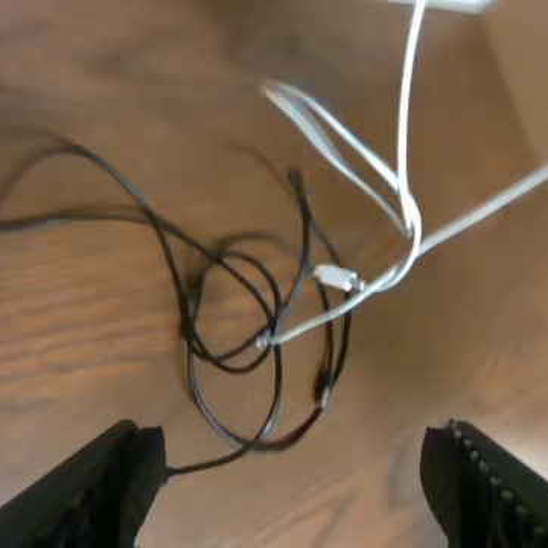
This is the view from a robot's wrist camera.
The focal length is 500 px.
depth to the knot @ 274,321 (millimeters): 456
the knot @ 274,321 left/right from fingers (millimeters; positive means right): -18
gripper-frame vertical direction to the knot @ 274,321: down
